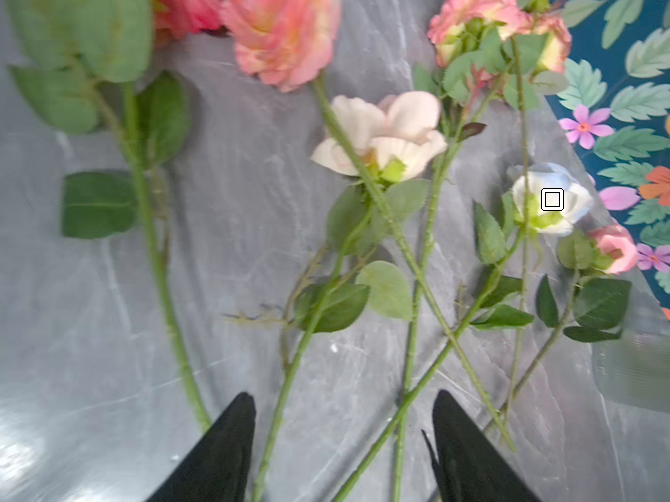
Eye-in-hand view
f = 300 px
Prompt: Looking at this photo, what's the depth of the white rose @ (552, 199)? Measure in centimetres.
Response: Around 27.6 centimetres

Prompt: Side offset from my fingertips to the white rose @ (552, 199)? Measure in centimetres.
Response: Right by 18.8 centimetres

